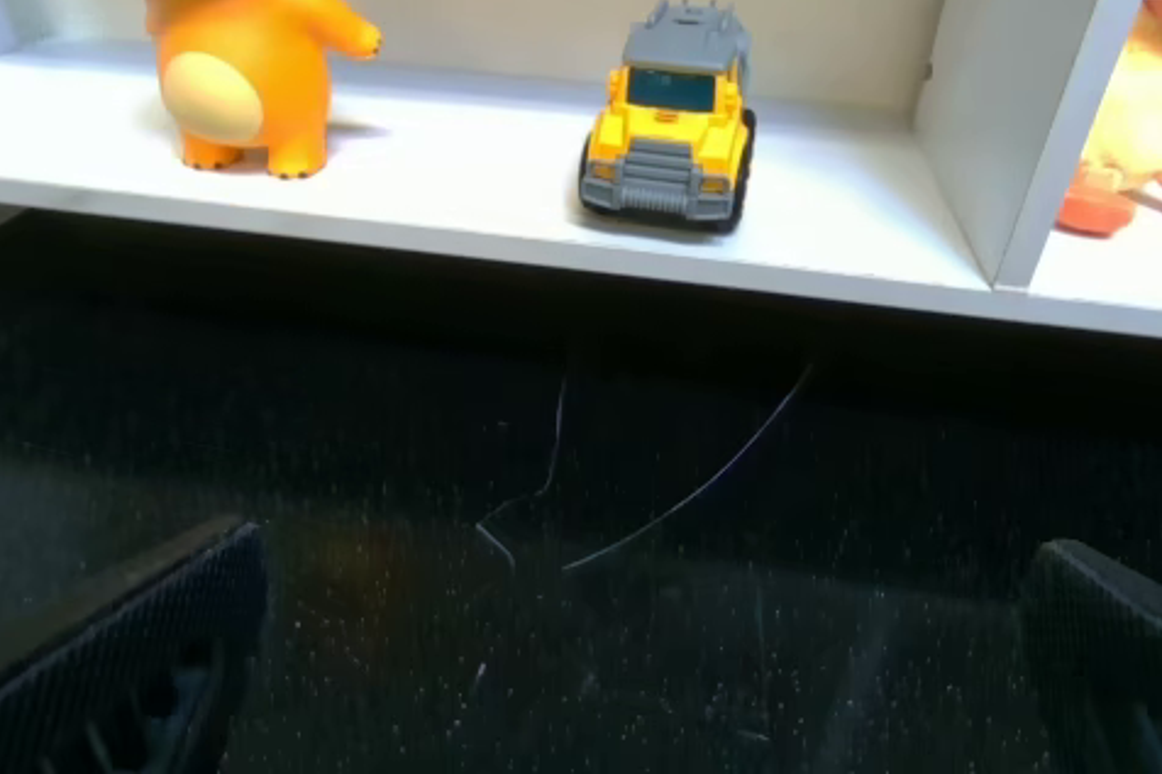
What's the depth of the yellow truck seen at <670, 118> in this frame?
284 millimetres from the camera.
With the gripper opened to 80 millimetres, will the yellow truck seen at <670, 118> fit between the fingers?
Yes.
what is distance of the white shelf seen at <450, 203> to the camera
That's 323 millimetres.
